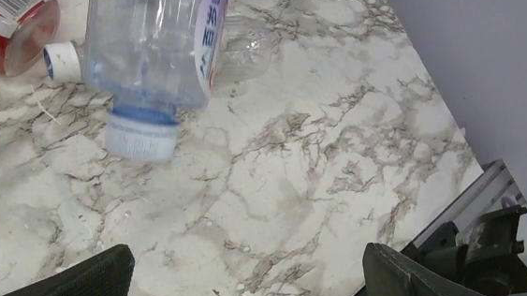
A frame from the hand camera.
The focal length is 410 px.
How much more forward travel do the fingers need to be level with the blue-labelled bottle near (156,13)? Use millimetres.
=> 76
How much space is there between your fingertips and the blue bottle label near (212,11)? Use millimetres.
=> 99
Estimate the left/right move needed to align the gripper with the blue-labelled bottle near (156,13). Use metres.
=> left: 0.035
